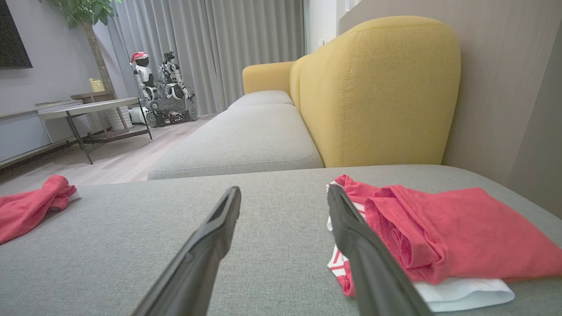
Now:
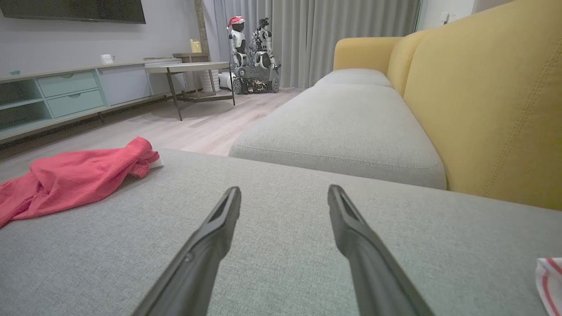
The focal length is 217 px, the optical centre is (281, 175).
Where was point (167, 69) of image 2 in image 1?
[67, 113]
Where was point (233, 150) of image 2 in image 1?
[150, 176]
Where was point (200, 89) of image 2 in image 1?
[109, 128]
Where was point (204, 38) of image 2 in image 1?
[106, 76]
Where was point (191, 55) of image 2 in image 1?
[93, 95]
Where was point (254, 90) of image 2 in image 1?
[171, 121]
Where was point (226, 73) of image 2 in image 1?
[137, 109]
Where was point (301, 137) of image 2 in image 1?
[210, 153]
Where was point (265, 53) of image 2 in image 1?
[176, 85]
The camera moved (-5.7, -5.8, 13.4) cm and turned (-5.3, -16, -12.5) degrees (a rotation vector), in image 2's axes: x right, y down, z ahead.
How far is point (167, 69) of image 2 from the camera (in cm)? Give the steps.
Match in image 1: (67, 113)
Lens distortion: too large to triangulate
Depth: about 184.4 cm
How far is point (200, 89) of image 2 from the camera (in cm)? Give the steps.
Match in image 1: (109, 128)
Lens distortion: small
Without the rotation = (109, 128) rotated by (5.3, 16, 12.5) degrees = (202, 89)
Parallax in x = 202 - 200 = 2 px, too small to triangulate
Depth: about 327.4 cm
